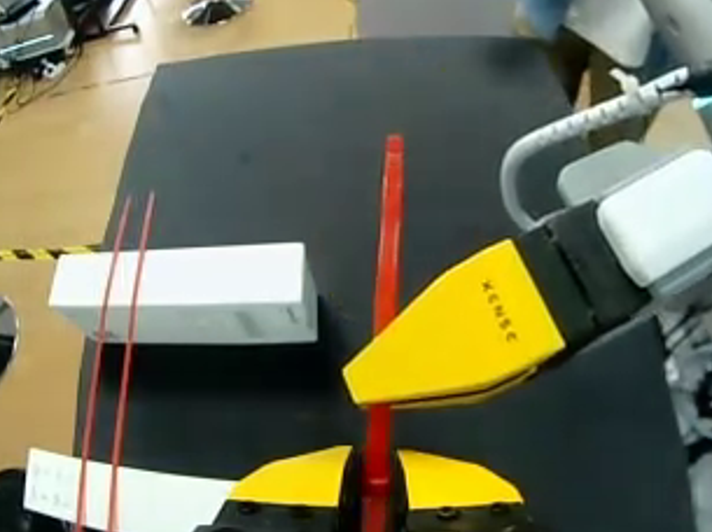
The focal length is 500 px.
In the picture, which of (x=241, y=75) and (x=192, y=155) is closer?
(x=192, y=155)

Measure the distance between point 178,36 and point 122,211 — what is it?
192.8 centimetres

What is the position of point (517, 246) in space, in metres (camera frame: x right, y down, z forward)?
(0.034, -0.004, 0.100)

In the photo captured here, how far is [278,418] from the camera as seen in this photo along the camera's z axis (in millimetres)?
497

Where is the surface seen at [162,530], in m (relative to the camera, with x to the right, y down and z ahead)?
(-0.161, 0.219, 0.343)

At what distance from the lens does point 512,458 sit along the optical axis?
462 millimetres

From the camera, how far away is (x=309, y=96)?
0.728 m

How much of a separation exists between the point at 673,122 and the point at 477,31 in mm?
942

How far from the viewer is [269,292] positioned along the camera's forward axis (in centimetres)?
44.5

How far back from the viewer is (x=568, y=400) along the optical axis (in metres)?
0.486

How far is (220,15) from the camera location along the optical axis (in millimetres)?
2181

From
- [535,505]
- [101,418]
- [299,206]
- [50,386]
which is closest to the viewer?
[535,505]

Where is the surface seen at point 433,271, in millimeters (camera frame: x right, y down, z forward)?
(90, 7, 573)

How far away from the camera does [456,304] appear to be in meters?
0.103

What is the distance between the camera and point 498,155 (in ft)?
2.147

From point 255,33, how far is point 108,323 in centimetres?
200.3

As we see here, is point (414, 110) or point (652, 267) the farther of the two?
point (414, 110)

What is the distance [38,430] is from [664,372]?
1599 millimetres

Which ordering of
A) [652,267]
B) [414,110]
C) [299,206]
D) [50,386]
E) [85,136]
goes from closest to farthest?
[652,267] → [299,206] → [414,110] → [50,386] → [85,136]

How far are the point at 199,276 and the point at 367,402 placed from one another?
1.241 ft

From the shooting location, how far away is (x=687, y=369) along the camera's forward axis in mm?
1062

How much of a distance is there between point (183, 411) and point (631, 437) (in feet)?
1.607

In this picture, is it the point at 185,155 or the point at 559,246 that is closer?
the point at 559,246
